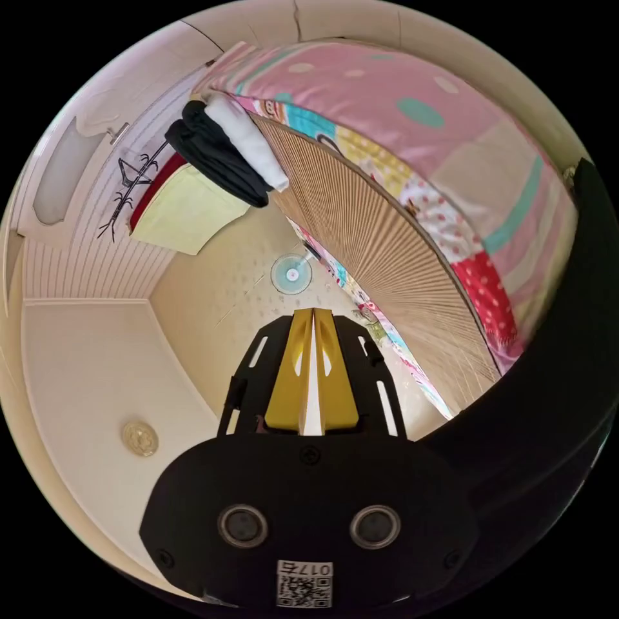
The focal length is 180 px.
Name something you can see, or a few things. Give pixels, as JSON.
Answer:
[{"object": "striped woven mat", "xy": [386, 258]}]

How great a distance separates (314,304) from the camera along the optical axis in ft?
4.915
